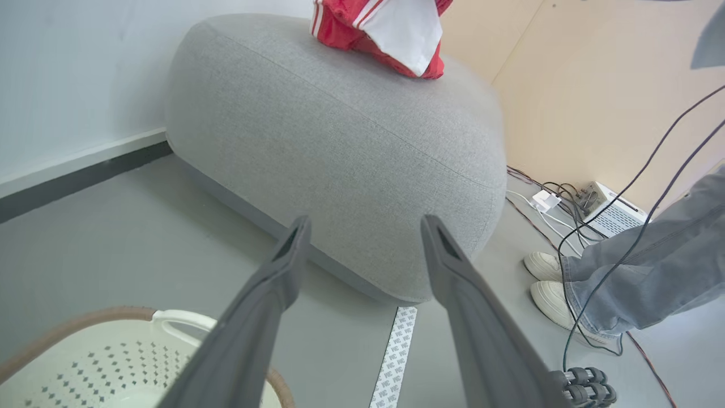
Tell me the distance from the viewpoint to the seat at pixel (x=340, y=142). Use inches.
about 15 inches
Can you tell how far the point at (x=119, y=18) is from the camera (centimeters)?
about 38 centimeters
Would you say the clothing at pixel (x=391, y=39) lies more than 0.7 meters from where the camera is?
no
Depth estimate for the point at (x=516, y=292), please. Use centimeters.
about 71 centimeters
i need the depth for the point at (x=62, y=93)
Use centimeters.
about 36 centimeters
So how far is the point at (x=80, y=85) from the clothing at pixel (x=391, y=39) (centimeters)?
about 46 centimeters
